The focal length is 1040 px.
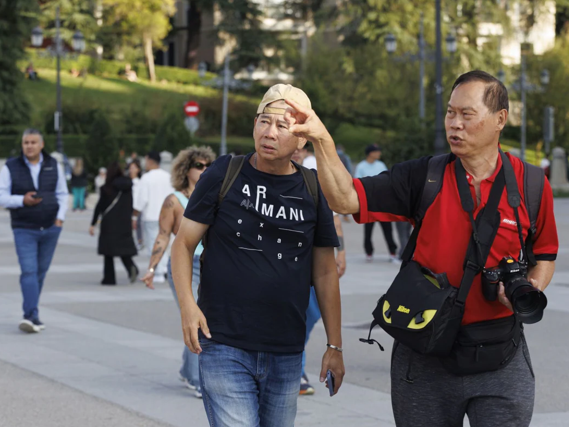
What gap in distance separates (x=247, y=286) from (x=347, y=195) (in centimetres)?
63

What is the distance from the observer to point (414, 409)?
3.54 meters

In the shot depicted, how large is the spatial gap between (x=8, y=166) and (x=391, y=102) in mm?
38596

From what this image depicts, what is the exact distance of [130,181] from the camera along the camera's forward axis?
577 inches

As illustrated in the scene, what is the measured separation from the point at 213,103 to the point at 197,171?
49807mm

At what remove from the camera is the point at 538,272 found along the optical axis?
3589 mm

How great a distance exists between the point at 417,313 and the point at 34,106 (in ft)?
180

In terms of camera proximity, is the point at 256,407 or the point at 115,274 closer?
the point at 256,407

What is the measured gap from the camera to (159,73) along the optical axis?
7124cm

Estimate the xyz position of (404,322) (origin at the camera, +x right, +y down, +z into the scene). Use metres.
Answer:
(0.39, 0.36, 3.38)

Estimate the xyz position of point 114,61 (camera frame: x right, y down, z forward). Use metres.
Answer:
(-11.92, -10.65, 72.66)

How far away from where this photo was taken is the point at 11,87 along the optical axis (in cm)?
5375

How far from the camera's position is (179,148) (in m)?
38.8

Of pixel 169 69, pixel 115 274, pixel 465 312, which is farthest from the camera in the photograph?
pixel 169 69

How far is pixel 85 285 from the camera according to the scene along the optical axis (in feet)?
44.7

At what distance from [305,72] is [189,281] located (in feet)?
157

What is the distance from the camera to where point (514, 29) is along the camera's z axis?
51411 mm

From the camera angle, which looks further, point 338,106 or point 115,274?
point 338,106

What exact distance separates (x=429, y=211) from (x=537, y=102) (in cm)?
4876

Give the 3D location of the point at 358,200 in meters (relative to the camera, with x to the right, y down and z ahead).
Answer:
(0.25, -0.04, 3.44)

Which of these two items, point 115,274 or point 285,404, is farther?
point 115,274

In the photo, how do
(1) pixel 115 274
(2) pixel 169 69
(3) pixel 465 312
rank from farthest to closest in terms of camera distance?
(2) pixel 169 69 → (1) pixel 115 274 → (3) pixel 465 312

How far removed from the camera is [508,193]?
3478mm
